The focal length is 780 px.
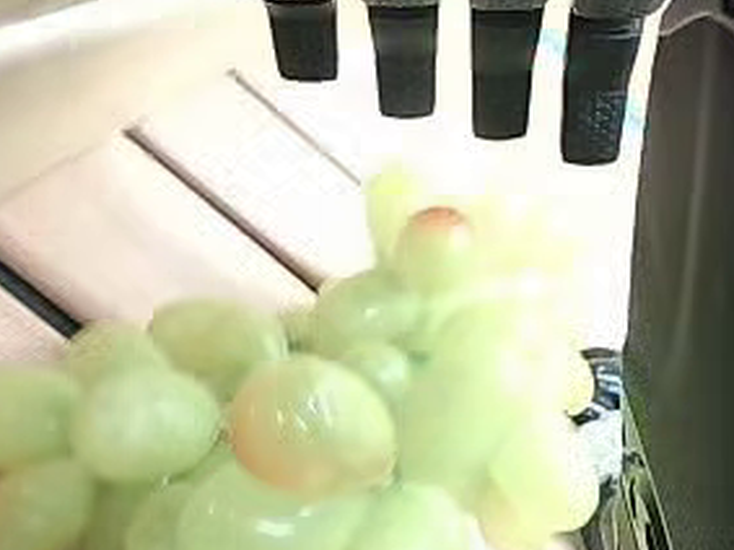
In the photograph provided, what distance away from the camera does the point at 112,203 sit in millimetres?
205

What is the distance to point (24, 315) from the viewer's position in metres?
0.194

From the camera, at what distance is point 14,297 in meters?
0.201

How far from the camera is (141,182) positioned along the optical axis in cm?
20.5

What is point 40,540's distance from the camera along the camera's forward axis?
12.9cm

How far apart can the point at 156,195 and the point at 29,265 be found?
3.5cm

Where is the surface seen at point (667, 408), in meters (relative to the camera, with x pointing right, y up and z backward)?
(0.032, -0.014, -0.083)

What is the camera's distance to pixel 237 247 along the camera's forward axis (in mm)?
201

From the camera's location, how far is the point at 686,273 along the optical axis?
0.073 meters

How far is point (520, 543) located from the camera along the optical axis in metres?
0.141

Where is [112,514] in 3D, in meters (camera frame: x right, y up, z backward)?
(-0.037, -0.035, -0.127)

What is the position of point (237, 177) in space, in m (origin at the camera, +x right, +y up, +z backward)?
(-0.035, 0.027, -0.215)

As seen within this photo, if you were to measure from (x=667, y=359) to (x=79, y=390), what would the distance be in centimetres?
11.0

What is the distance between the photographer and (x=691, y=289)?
73 mm
